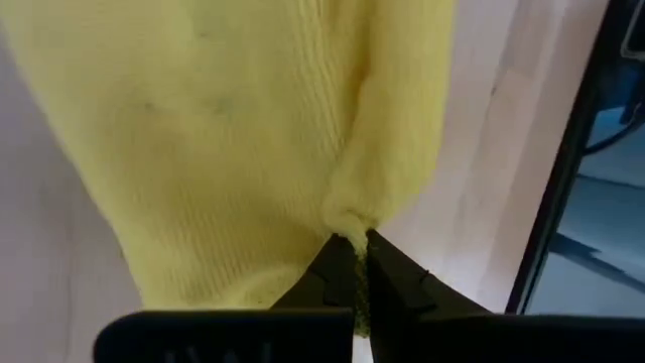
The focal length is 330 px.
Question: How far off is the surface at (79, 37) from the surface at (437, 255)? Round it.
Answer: ~20cm

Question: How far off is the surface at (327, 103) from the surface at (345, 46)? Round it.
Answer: ~2cm

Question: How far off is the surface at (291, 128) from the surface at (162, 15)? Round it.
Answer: ~5cm

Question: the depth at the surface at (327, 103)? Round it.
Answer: About 12cm.

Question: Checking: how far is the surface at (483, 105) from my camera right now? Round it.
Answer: Close to 19cm.

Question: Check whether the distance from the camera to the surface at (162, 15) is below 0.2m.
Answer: yes

